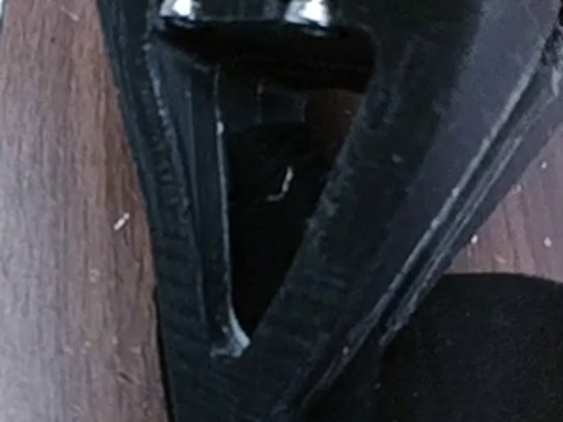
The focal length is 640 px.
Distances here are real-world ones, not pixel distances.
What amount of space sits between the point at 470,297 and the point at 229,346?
0.210 ft

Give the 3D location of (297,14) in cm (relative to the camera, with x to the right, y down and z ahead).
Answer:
(0.2, -2.3, 7.3)

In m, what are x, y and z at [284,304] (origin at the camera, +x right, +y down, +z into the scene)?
(0.000, 0.012, 0.082)

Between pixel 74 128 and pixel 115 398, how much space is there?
0.054 metres

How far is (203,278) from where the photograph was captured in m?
0.090

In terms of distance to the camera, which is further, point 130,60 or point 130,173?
point 130,173

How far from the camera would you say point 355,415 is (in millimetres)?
89

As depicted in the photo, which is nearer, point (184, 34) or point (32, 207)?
point (184, 34)

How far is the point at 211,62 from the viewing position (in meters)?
0.093

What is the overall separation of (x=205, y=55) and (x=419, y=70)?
0.125 ft

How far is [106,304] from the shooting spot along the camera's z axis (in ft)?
0.364

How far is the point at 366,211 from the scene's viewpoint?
0.074 meters

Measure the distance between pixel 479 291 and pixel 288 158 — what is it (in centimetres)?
5.7

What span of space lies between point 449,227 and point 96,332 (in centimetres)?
6.3

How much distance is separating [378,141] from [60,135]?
7.5cm

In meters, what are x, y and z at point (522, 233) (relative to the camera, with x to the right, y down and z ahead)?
(0.059, 0.005, 0.149)

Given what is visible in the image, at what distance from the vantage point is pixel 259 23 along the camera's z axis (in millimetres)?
77

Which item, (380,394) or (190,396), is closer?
(190,396)

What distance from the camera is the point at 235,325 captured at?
0.091 metres

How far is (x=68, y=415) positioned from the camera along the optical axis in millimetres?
101

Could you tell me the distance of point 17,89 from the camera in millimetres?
123
